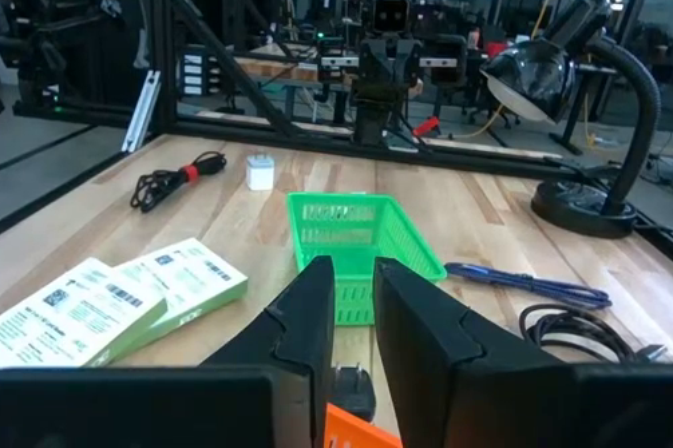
1. whats the distance to the green bin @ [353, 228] from the gripper fingers
350 mm
